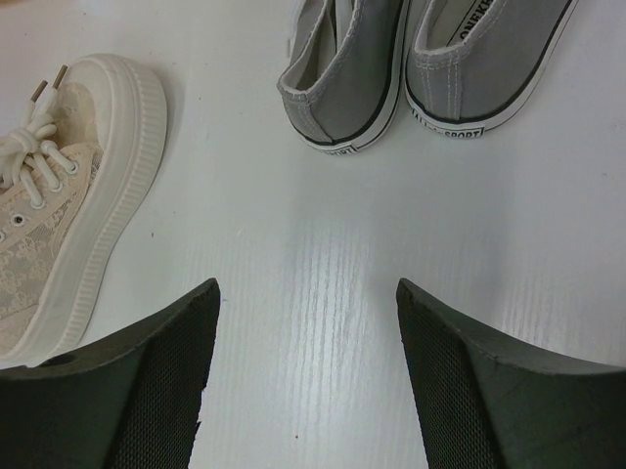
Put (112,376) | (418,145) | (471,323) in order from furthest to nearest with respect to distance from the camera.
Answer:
(418,145) → (471,323) → (112,376)

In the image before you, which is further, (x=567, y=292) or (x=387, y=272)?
(x=387, y=272)

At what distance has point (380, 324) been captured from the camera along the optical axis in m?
0.22

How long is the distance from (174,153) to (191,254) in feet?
0.26

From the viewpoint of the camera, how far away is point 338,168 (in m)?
0.24

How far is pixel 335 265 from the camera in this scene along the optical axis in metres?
0.23

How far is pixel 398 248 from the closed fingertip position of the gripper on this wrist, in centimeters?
8.8

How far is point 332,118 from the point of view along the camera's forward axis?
0.19 metres

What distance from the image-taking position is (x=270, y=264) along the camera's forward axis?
25.0 centimetres

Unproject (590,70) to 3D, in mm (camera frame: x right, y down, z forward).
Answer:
(140, -83, 190)

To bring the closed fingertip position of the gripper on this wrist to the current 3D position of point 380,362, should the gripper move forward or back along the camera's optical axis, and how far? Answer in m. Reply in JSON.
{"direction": "forward", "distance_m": 0.068}

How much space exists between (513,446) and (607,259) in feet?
0.52

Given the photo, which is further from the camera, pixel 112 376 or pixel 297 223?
pixel 297 223

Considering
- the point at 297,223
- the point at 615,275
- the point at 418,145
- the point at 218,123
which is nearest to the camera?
the point at 615,275

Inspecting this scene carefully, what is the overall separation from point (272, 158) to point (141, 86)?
117mm

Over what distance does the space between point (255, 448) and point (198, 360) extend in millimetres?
157

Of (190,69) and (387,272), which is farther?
(190,69)

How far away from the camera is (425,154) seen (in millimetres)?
218

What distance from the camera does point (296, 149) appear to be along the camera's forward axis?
0.821 feet

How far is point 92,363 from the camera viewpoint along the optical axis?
2.83 inches

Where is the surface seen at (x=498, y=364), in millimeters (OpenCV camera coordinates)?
(34, 23, 69)

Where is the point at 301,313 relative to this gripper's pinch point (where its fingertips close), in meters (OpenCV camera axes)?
(-0.004, 0.028, 0.089)

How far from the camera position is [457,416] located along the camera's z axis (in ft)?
0.29

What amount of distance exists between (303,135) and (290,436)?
18.1cm

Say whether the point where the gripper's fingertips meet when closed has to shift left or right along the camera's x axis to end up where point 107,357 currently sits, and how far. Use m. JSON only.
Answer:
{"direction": "left", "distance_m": 0.040}

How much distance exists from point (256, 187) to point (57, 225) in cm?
13.9

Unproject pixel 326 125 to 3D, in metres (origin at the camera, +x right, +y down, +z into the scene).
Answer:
(0.008, -0.055, 0.193)
